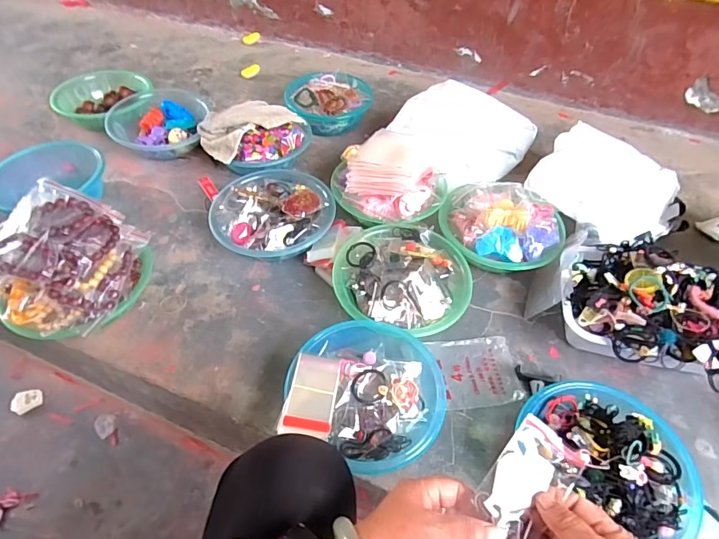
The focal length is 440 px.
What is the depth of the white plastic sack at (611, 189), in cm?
95.5
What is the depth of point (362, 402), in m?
0.620
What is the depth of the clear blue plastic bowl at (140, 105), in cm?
107.5
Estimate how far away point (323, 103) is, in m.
1.136
